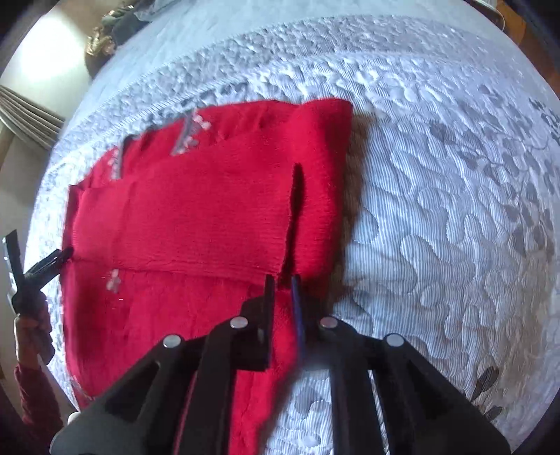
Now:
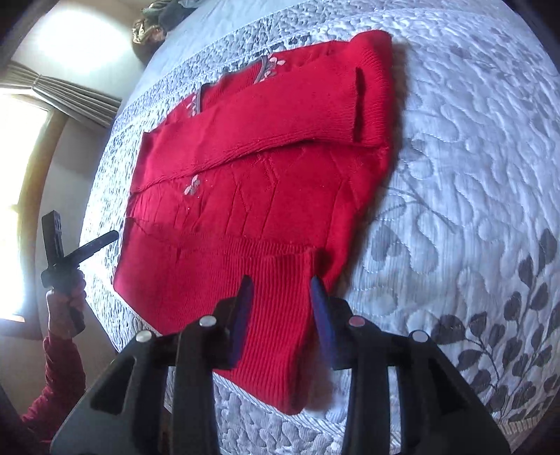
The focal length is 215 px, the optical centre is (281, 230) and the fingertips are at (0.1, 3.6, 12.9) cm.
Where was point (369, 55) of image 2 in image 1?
[316, 144]
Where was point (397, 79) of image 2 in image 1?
[350, 188]
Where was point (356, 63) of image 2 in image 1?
[296, 155]
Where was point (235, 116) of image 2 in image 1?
[149, 202]
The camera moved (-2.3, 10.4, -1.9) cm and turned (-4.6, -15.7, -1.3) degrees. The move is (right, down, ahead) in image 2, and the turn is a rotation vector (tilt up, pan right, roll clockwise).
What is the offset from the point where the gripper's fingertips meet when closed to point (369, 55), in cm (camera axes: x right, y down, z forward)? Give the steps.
Same point in image 1: (316, 144)
Lens distortion: too large to triangulate
Depth by eye ≈ 14.4 cm
Right of the camera ≈ 8.6 cm
Down from the camera ≈ -17.2 cm
Offset = (right, down, depth) - fingertips = (8.6, -17.2, 14.4) - (0.1, 3.6, 12.9) = (8.5, -20.8, 1.5) cm
Between the fingers? no
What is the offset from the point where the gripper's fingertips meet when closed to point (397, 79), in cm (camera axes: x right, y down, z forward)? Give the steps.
Same point in image 1: (350, 188)
Lens distortion: too large to triangulate
Depth by eye ≈ 14.5 cm
Right of the camera ≈ 11.1 cm
Down from the camera ≈ -14.4 cm
Offset = (right, down, depth) - fingertips = (11.1, -14.4, 14.5) - (0.1, 3.6, 12.9) = (11.0, -18.0, 1.6) cm
Between the fingers? no
